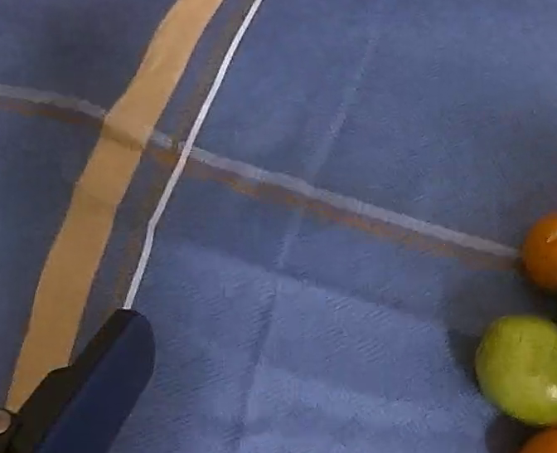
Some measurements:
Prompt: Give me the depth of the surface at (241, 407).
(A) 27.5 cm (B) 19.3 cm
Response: B

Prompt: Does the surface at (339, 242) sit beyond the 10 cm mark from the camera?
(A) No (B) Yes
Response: B

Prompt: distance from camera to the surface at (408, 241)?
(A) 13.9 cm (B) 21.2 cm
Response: B

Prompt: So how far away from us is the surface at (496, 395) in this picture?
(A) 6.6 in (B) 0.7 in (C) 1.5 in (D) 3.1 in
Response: A

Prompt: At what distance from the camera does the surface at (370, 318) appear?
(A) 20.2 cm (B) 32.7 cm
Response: A

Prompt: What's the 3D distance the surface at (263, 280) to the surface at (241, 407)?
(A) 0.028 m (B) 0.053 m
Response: B

